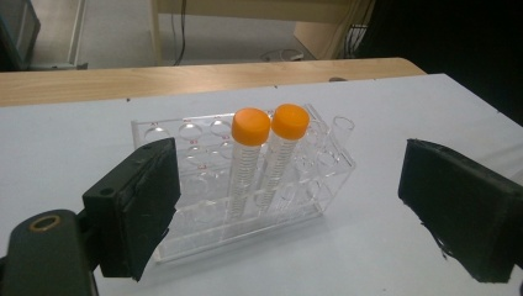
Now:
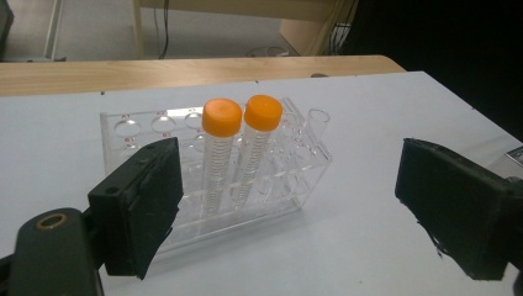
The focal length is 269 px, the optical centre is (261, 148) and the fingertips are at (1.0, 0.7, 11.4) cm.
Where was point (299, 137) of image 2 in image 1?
[322, 144]
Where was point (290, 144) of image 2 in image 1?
[313, 151]
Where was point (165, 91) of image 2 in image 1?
[188, 98]
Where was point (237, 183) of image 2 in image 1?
[262, 189]
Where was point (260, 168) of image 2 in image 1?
[285, 175]
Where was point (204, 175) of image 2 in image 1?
[230, 182]
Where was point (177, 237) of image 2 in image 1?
[201, 241]
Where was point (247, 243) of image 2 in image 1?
[269, 248]
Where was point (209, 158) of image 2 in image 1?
[236, 165]
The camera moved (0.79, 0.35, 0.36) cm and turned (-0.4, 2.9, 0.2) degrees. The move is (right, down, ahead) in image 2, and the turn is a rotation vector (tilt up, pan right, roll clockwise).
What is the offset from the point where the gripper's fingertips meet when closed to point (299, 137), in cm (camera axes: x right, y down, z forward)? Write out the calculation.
Same point in image 1: (322, 144)
Lens distortion: small
Without the rotation = (322, 144) rotated by (0.4, -2.9, -0.2) degrees = (308, 142)
Disparity in x = 308 - 299 = 9 px, too small to triangulate
Depth: about 21.6 cm
Right of the camera = (x - centre x) * depth / focal length = (299 - 261) * 21.6 / 269 = 3.1 cm
Down from the camera = (y - centre y) * depth / focal length = (137 - 148) * 21.6 / 269 = -0.9 cm
From the fingertips = (right, down, depth) - fingertips = (3.1, -0.9, 21.6) - (1.0, 0.7, 11.4) = (2.1, -1.6, 10.2) cm
Between the fingers? no
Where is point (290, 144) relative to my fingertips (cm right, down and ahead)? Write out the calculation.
Same point in image 1: (313, 151)
Lens distortion: small
Without the rotation = (313, 151) rotated by (0.4, -2.9, -0.2) degrees = (299, 149)
Disparity in x = 299 - 290 = 9 px, too small to triangulate
Depth: about 20.9 cm
Right of the camera = (x - centre x) * depth / focal length = (290 - 261) * 20.9 / 269 = 2.3 cm
Down from the camera = (y - centre y) * depth / focal length = (144 - 148) * 20.9 / 269 = -0.3 cm
From the fingertips = (right, down, depth) - fingertips = (2.3, -0.3, 20.9) - (1.0, 0.7, 11.4) = (1.3, -1.0, 9.5) cm
Between the fingers? no
